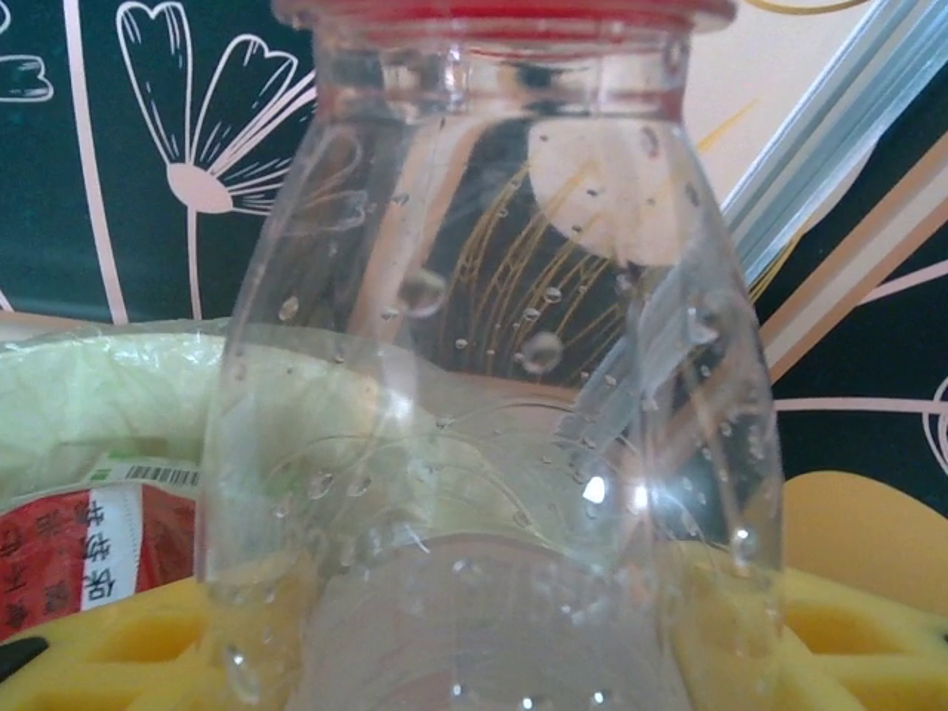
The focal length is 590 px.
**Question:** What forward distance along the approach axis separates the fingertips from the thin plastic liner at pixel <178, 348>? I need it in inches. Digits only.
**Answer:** 5.3

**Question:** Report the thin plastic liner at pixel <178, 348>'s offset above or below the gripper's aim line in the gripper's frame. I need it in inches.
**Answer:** 0.9 down

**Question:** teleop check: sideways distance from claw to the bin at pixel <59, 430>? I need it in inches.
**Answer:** 6.0 to the left

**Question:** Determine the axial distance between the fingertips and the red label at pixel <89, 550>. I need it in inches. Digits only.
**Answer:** 1.5

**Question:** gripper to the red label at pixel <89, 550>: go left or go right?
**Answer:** left

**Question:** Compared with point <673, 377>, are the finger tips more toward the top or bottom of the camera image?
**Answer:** bottom

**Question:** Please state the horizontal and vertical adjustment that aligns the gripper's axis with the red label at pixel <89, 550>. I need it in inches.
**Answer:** 3.8 to the left, 1.3 down

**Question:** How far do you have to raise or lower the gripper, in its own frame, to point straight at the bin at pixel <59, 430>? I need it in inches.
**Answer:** 1.7 down

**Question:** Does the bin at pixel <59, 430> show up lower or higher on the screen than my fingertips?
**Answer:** higher

